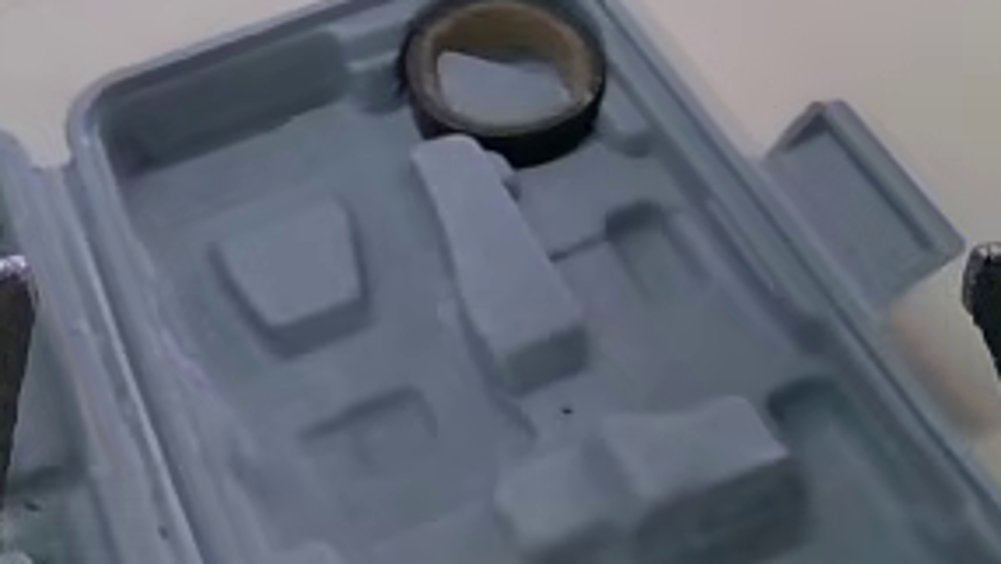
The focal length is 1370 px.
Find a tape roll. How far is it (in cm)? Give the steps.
Location: (502, 71)
Opposite edges: (408, 42), (596, 108)
Apparent size = sqrt((596 - 408)**2 + (108 - 42)**2) = 199 px
Physical size ~ 4.4 cm
Distance = focal length * physical size / apparent size = 1370 * 4.4 / 199 = 30.3 cm
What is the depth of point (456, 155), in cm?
27.9
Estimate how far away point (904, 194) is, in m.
0.243
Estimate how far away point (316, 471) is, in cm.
24.6
